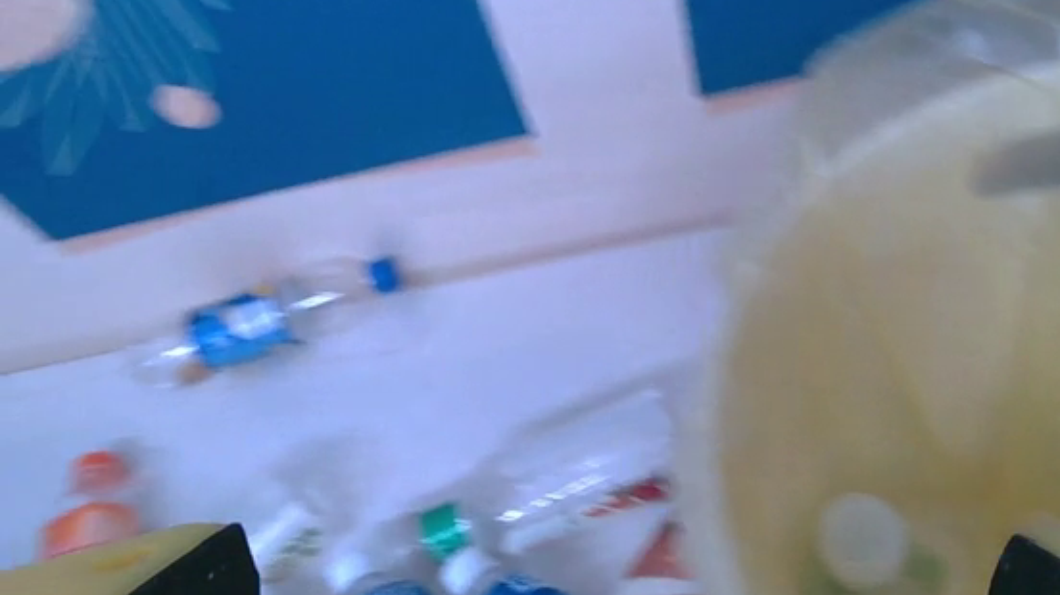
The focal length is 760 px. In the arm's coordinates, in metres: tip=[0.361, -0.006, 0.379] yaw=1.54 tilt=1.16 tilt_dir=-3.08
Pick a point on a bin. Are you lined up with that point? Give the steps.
Bin: pixel (922, 315)
Where the gripper would land, going straight down: below the picture
Error right in the picture ≈ 0.088 m
Error up in the picture ≈ 0.151 m
Picture right, in the arm's axes = (cos(yaw), sin(yaw)) = (cos(1.54), sin(1.54)) = (0.031, 1.000)
Picture up, in the arm's axes = (-sin(yaw), cos(yaw)) = (-1.000, 0.031)
Move = error right × picture right + error up × picture up = 0.088 × (0.031, 1.000) + 0.151 × (-1.000, 0.031) = (-0.148, 0.093) m
Goal = tip + move = (0.361, -0.006) + (-0.148, 0.093) = (0.213, 0.087) m
Distance to move = √((-0.148)² + 0.093²) = 0.175 m
Lined up (within 0.02 m)? 0.175 ≥ 0.02, so no
